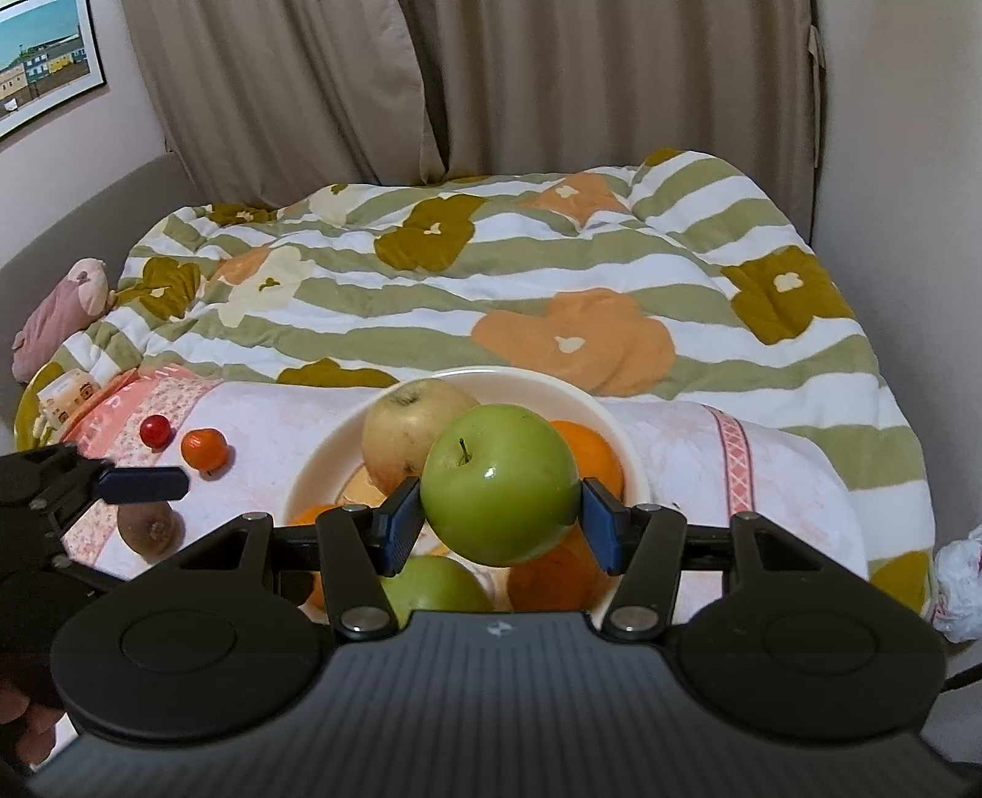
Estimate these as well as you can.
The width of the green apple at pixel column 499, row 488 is 1.8 inches.
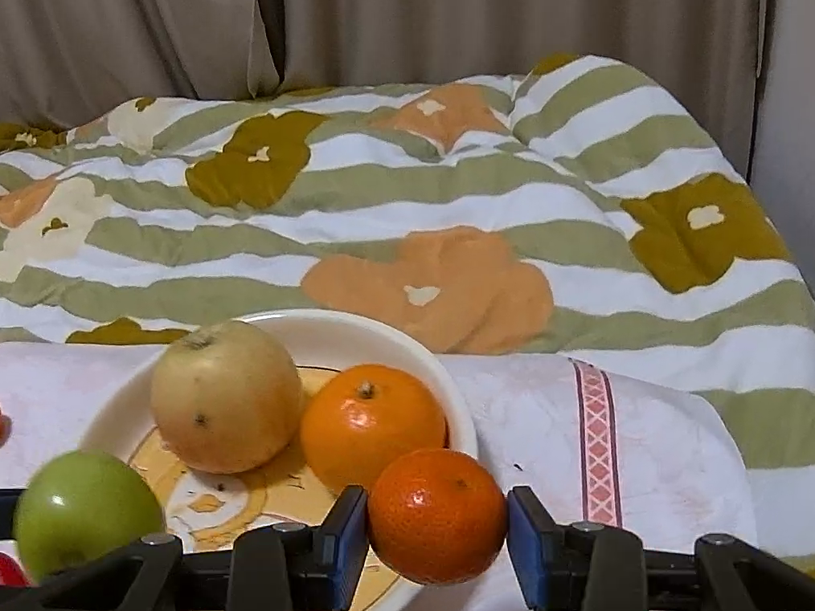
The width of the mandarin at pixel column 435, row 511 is 1.2 inches.
